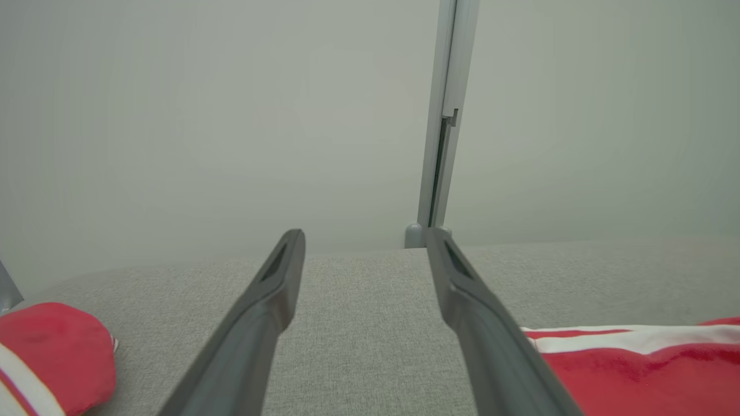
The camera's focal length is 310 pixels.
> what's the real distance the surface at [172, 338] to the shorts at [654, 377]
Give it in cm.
approx 36.8 centimeters
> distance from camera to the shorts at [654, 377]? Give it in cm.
I'd say 19.6 centimeters.
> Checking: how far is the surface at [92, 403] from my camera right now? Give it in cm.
About 17.3 centimeters from the camera.
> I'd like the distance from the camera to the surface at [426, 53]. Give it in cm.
That's 57.6 centimeters.
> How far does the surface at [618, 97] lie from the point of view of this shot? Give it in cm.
63.3 centimeters, roughly.
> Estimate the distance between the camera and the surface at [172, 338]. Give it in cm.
Its depth is about 25.7 centimeters.
